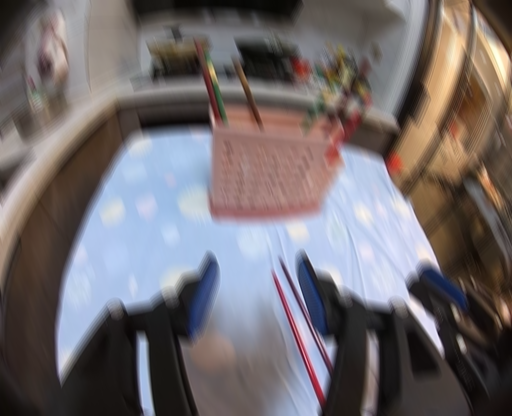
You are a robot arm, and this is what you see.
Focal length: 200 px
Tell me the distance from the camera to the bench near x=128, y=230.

About 9.5 inches.

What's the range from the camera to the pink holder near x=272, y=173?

About 9.4 inches.

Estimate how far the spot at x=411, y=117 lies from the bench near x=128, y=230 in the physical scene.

About 50.6 inches.

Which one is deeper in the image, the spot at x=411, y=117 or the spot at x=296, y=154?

The spot at x=411, y=117.

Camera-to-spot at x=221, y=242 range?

About 10.2 inches.

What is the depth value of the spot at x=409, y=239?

About 12.5 inches.

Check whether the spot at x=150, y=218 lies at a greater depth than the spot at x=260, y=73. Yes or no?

No.

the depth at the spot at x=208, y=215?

About 11.2 inches.

